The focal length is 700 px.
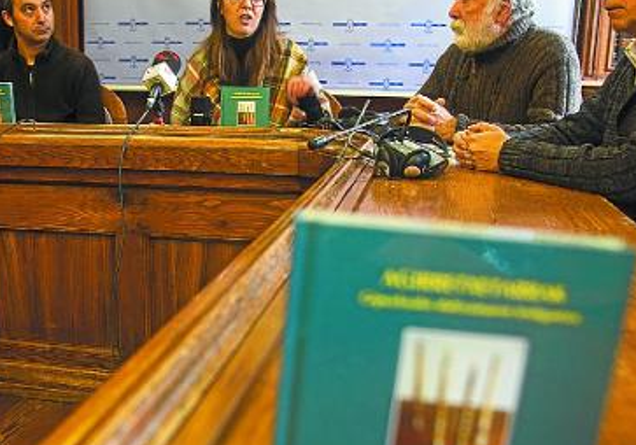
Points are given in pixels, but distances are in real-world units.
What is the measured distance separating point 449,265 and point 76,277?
1629mm

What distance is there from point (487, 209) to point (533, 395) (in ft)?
2.59

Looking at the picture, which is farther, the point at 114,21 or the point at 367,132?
the point at 114,21

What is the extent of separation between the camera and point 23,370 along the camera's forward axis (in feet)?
5.99

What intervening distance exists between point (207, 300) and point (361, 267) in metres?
0.30

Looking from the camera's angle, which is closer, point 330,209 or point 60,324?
point 330,209

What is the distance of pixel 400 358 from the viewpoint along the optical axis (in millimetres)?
338

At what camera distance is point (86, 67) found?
264 centimetres

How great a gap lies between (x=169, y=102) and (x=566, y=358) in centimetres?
275

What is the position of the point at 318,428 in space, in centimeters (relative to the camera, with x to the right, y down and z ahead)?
(0, 10, 34)

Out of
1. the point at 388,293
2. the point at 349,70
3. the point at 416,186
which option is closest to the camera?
the point at 388,293

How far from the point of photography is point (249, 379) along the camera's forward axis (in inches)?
19.6

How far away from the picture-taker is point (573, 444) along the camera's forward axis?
0.35 metres

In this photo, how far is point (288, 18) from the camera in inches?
135

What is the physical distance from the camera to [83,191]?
5.71 ft

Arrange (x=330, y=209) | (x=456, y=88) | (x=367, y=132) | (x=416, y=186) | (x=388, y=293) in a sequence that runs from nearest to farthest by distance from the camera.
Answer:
(x=388, y=293) → (x=330, y=209) → (x=416, y=186) → (x=367, y=132) → (x=456, y=88)

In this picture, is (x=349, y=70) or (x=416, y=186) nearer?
(x=416, y=186)

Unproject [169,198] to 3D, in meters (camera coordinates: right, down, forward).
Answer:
(-0.37, -0.06, 1.72)

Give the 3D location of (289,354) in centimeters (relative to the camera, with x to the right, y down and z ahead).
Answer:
(-1, 6, 34)

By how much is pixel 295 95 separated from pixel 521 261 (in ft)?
6.24

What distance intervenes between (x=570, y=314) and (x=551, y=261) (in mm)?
28

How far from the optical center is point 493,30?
7.51 feet

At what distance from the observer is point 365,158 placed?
1.47m
